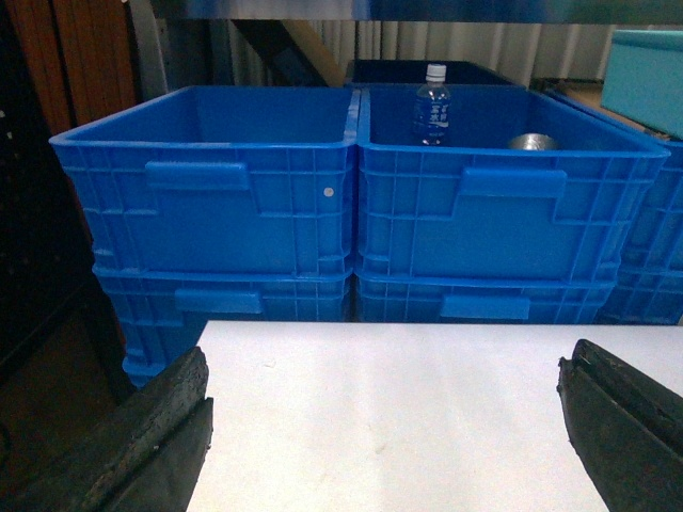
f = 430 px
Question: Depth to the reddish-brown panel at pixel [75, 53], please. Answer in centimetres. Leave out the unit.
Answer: 74.9

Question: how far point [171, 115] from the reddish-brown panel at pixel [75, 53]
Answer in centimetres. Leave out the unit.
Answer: 24.5

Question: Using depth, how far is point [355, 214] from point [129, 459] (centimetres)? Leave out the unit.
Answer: 44.5

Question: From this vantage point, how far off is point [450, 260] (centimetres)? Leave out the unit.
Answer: 49.5

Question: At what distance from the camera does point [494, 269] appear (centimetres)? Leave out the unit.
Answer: 49.9

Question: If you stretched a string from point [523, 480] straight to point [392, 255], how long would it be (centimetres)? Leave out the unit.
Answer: 25.5

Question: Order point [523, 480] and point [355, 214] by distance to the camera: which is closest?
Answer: point [523, 480]

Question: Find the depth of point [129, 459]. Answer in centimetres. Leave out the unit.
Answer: 7.3

